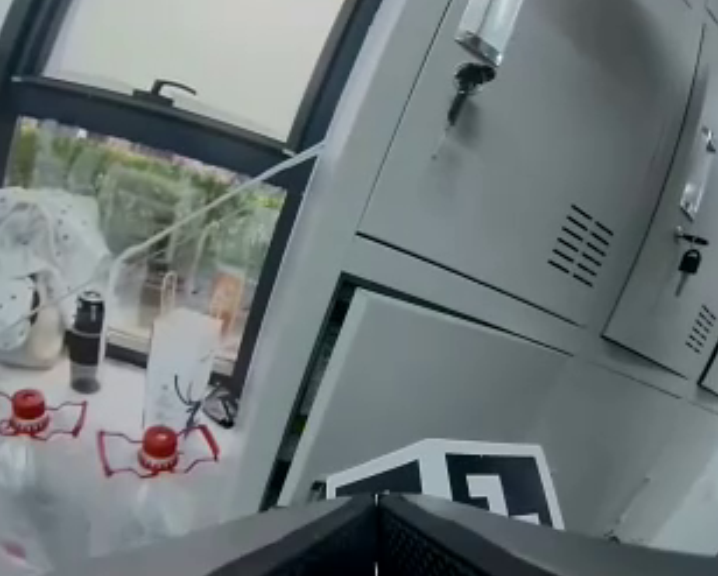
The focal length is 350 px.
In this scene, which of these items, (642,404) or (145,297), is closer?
(642,404)

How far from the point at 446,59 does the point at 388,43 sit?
0.148 ft

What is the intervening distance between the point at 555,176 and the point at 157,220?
0.98 m

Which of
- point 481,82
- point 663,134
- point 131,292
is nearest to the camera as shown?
point 481,82

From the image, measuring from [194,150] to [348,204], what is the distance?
31.59 inches

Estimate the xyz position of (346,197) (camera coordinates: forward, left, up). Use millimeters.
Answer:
(251, 9, 66)

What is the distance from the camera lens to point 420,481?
11.4 cm

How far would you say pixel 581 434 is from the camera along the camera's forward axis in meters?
0.37

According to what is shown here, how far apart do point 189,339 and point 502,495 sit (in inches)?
28.51

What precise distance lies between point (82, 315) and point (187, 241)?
0.38 metres

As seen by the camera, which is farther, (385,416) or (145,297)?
(145,297)

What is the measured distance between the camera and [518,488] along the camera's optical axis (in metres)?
0.12

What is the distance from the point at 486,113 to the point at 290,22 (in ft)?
2.75

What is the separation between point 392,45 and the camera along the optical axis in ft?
0.75

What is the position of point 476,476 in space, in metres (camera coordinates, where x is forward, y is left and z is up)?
(0.119, -0.045, -0.072)

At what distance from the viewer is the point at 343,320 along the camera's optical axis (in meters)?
0.28

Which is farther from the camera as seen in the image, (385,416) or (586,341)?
(586,341)

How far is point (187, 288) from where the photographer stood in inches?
40.54

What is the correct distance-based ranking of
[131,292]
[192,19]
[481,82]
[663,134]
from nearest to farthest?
1. [481,82]
2. [663,134]
3. [192,19]
4. [131,292]

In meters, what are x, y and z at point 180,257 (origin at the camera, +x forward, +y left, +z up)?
(0.999, 0.533, 0.097)

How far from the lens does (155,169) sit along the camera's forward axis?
0.88 metres

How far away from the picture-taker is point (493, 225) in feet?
0.91

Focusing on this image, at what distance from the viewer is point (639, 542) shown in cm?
51.9
